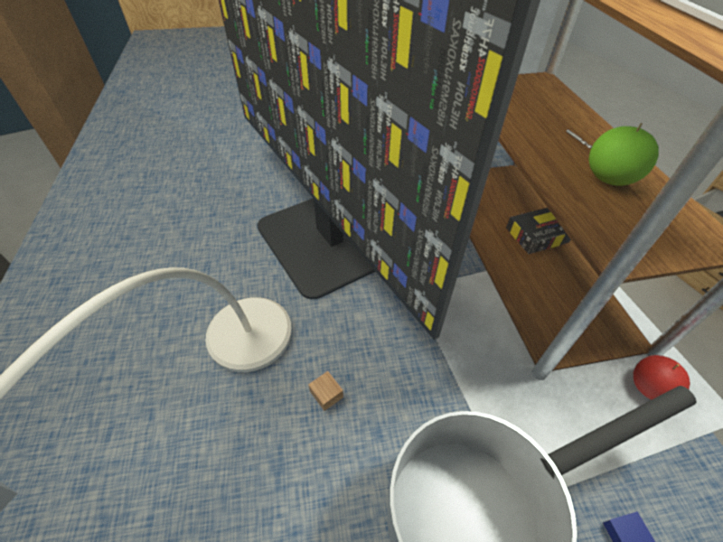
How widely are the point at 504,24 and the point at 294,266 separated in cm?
50.4

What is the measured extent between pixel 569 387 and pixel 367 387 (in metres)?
0.277

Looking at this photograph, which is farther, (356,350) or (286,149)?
(286,149)

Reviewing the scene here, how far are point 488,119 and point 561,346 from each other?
0.331 metres

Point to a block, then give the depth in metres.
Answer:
[325,390], 0.525 metres

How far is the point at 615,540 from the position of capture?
43.4cm

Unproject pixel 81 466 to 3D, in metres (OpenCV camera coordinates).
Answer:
(-0.334, 0.234, 0.483)

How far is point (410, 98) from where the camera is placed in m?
0.339

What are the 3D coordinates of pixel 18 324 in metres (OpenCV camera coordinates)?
(-0.518, 0.081, 0.611)

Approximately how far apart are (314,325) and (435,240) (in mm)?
287

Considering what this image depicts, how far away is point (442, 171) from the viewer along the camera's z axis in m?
0.342

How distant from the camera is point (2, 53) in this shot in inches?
52.70

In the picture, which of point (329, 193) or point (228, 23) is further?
point (228, 23)

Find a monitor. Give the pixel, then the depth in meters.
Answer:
(379, 132), 0.403 meters

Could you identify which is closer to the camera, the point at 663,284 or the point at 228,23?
the point at 228,23

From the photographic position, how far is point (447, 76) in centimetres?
29.2

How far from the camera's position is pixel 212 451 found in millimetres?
496

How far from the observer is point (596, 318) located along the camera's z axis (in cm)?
62.0

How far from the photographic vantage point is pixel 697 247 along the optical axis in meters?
0.445

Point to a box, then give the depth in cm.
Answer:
(537, 230), 70.4 cm
